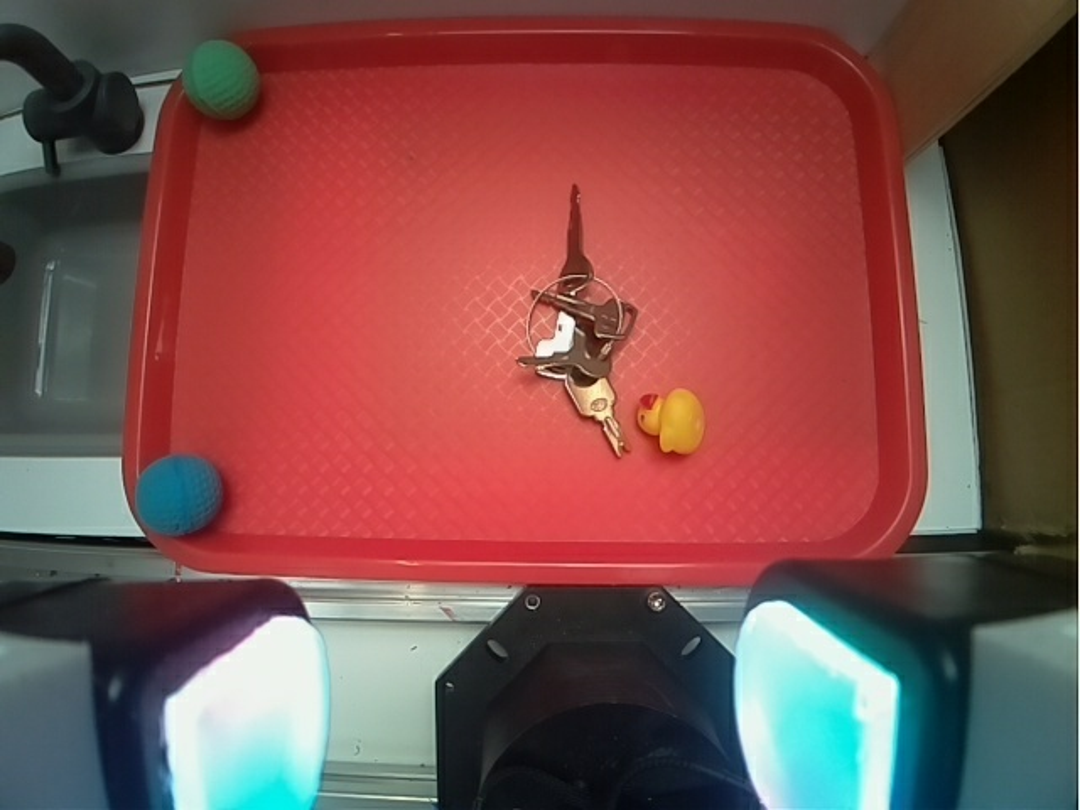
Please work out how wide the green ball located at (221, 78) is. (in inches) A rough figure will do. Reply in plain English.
The green ball located at (221, 78) is approximately 2in in width.
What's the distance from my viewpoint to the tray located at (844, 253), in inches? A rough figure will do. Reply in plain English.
The depth of the tray located at (844, 253) is 12in.
